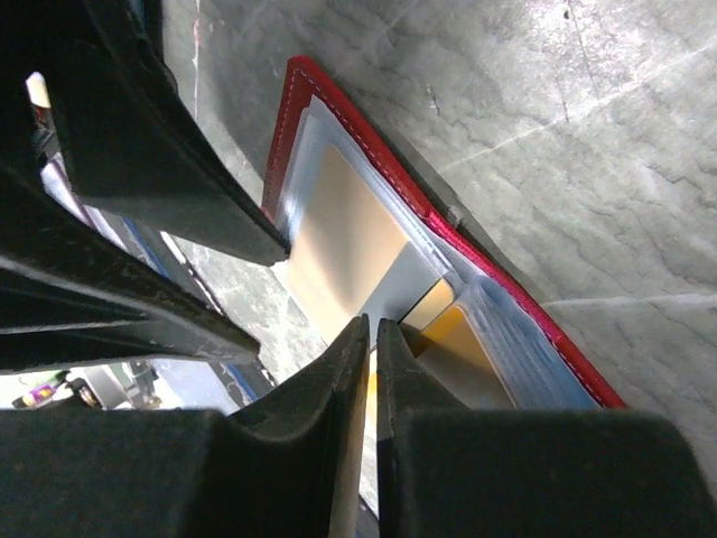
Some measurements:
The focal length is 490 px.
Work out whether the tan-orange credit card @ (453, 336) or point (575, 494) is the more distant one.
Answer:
The tan-orange credit card @ (453, 336) is further.
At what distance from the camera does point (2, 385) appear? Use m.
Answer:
2.322 m or so.
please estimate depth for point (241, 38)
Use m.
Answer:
It's about 0.158 m away.
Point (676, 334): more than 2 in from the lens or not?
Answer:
Yes.
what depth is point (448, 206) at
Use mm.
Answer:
I'd say 122 mm.
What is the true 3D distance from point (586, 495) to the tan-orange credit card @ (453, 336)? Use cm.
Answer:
I'd say 10.5 cm.
